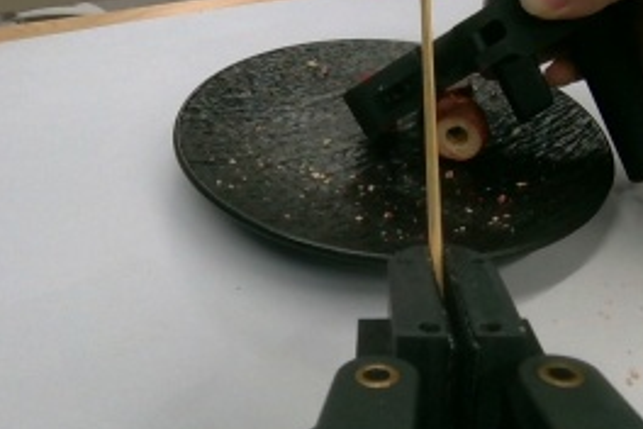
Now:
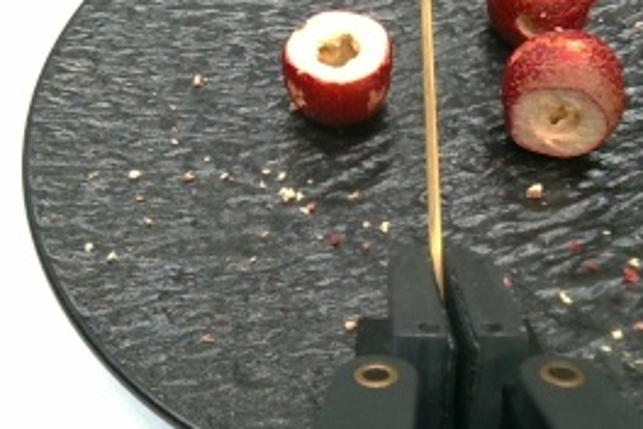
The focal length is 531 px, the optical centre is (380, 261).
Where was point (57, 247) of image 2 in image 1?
[202, 179]
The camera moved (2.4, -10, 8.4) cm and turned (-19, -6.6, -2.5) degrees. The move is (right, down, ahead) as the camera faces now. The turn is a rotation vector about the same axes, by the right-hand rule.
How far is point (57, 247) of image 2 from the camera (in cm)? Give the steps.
In image 1: (202, 179)
Lens distortion: small
Without the rotation = (202, 179) rotated by (19, 6.6, 2.5) degrees = (260, -20)
Parallax in y = -20 − 247 = -267 px
Pixels from centre = -20 − 261 = -281 px
Depth = (focal length × move down − pixels from centre × move ahead) ÷ parallax = (531 × (-10) − (-281) × 8.4) ÷ (-267) = (-5310 − (-2360.4)) ÷ (-267) = -2949.6 ÷ (-267) = 11.0 cm
